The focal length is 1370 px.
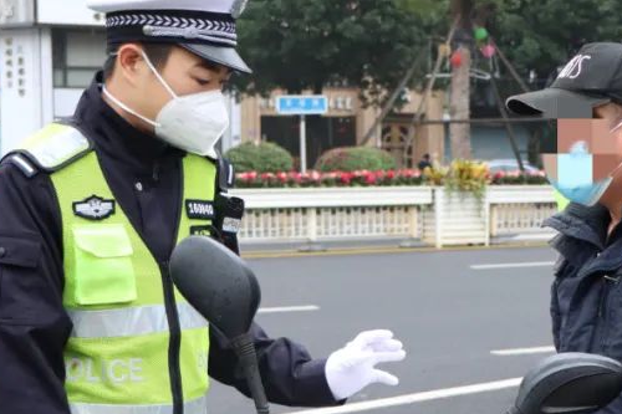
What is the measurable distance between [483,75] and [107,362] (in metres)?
35.8

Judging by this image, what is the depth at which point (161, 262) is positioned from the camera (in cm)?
266

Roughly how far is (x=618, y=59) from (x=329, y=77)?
39462 mm

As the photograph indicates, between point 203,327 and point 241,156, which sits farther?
point 241,156

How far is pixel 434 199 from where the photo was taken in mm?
21101

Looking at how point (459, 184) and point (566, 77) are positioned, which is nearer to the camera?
point (566, 77)

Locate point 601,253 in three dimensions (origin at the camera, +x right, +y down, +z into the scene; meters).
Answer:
(0.57, 0.09, 2.65)

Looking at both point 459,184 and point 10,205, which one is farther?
point 459,184

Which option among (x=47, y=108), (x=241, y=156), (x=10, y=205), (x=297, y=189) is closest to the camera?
(x=10, y=205)

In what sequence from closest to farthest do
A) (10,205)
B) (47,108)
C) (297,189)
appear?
(10,205) → (297,189) → (47,108)

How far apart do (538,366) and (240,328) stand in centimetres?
49

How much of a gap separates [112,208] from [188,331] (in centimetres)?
28

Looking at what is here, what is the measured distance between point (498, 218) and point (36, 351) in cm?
1968

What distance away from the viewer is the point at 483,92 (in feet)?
156

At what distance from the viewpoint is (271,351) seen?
2.94m

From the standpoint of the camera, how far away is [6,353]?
2451 mm

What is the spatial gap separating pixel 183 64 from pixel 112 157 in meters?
0.23

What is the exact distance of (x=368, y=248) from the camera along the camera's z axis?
2033 centimetres

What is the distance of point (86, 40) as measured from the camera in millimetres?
43540

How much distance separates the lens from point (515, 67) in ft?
138

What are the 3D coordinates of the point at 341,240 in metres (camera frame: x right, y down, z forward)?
(0.46, 0.51, 20.77)

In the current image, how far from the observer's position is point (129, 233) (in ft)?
8.67

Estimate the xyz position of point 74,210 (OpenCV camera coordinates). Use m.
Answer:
(-0.44, 0.01, 2.58)
